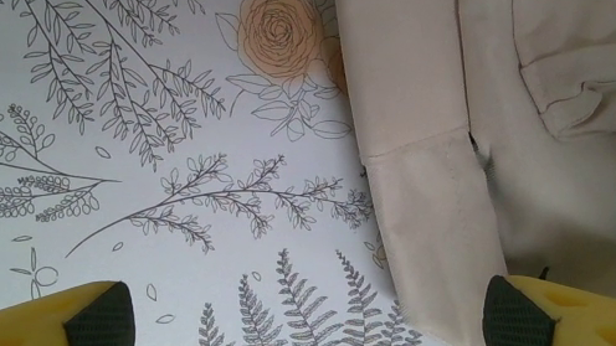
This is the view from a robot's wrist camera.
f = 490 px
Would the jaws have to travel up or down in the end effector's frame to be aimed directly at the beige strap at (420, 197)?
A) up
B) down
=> B) down
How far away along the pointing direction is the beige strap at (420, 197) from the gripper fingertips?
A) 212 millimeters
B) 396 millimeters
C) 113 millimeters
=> C) 113 millimeters
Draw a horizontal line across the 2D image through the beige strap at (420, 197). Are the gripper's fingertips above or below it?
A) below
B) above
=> A) below
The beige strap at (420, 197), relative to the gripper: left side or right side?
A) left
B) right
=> B) right
